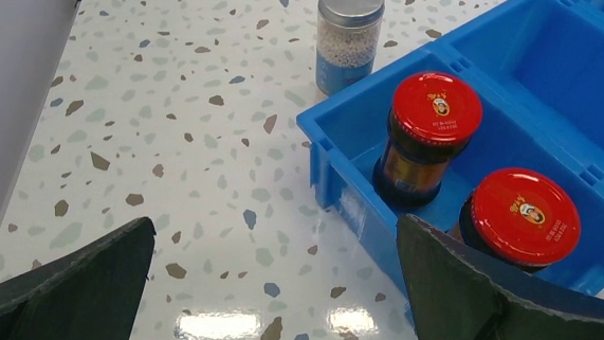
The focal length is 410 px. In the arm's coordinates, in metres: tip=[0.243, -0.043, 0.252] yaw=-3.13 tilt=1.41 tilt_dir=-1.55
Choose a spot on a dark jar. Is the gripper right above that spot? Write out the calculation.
Dark jar: pixel (436, 111)
Spot straight below the gripper: (297, 335)
Gap right in the image ≈ 0.107 m
Gap up in the image ≈ 0.130 m
Image right, in the arm's axes = (cos(yaw), sin(yaw)) = (cos(-3.13), sin(-3.13)) = (-1.000, -0.012)
Image up, in the arm's axes = (-sin(yaw), cos(yaw)) = (0.012, -1.000)
Move = gap right · image right + gap up · image up = 0.107 · (-1.000, -0.012) + 0.130 · (0.012, -1.000) = (-0.105, -0.131) m
Target = tip + move = (0.243, -0.043) + (-0.105, -0.131) = (0.138, -0.174) m
Length of the move = √((-0.105)² + (-0.131)²) = 0.168 m
Lined up (within 0.02 m)? 0.168 ≥ 0.02, so no
